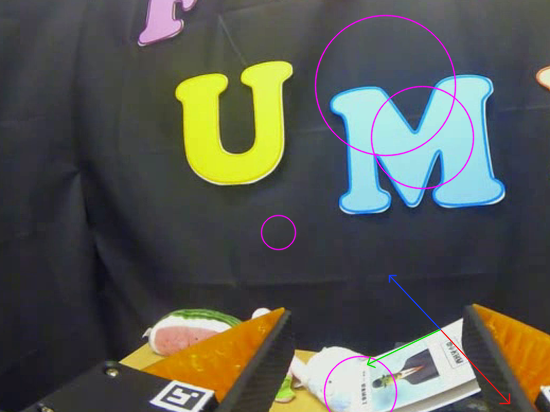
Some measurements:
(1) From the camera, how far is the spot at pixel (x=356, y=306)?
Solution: 79.6 centimetres
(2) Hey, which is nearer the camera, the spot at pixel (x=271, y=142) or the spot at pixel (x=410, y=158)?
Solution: The spot at pixel (x=410, y=158)
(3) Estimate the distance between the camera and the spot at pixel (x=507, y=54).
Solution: 56.6 centimetres
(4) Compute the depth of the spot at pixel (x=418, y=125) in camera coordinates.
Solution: 67.8 centimetres
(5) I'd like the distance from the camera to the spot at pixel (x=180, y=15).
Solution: 91.5 centimetres
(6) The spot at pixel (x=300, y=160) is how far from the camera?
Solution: 80.2 centimetres
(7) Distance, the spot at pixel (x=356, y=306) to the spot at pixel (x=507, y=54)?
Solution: 76.9 centimetres
